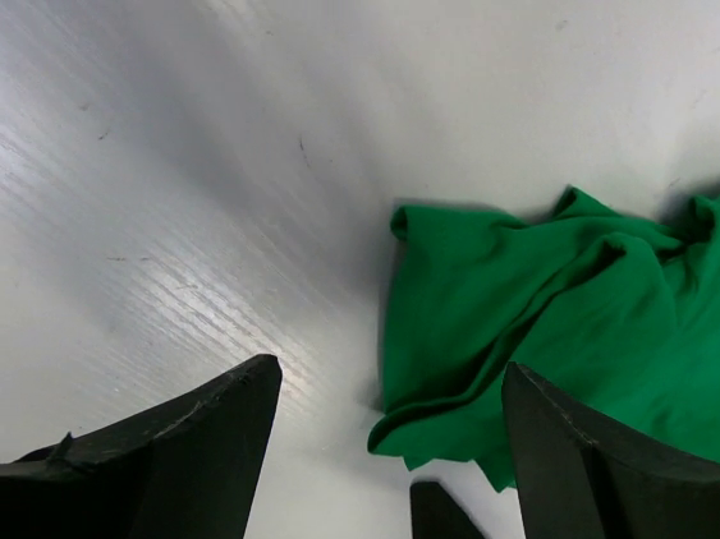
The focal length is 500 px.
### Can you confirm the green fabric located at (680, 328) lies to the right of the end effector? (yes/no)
Yes.

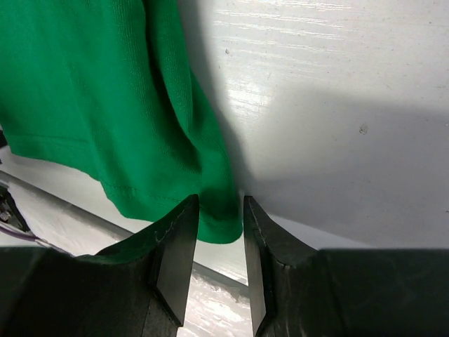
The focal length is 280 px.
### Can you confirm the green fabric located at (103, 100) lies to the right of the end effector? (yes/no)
No.

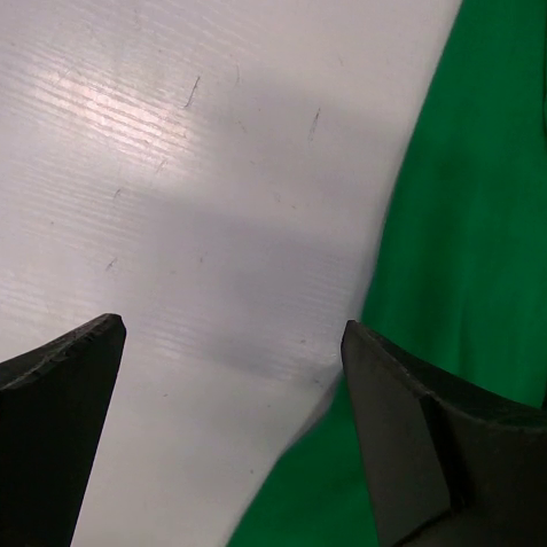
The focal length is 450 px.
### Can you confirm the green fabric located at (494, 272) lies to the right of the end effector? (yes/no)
Yes.

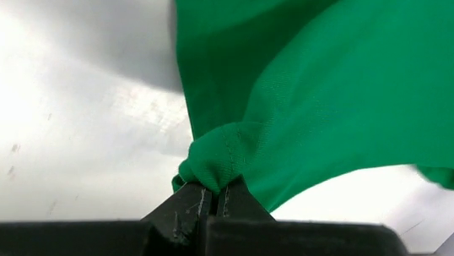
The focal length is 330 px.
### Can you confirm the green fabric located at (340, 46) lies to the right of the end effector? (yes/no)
Yes.

